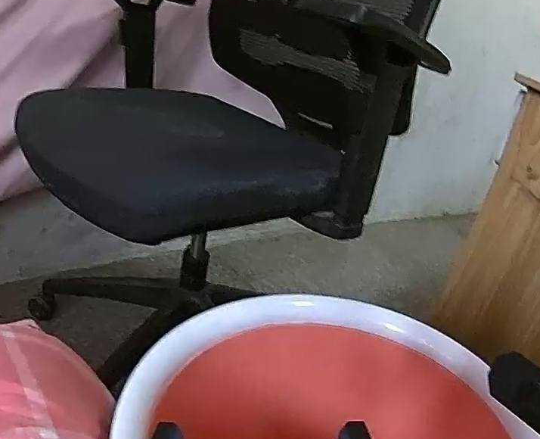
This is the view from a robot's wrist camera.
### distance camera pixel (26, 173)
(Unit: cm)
~85.3 cm.

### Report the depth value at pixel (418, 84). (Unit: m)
~1.585 m.

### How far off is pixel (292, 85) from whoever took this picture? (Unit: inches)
~32.3 in.

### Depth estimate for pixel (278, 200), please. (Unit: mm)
~505 mm.

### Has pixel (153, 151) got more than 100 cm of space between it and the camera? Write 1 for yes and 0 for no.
0

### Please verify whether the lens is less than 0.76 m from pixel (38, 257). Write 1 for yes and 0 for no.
0

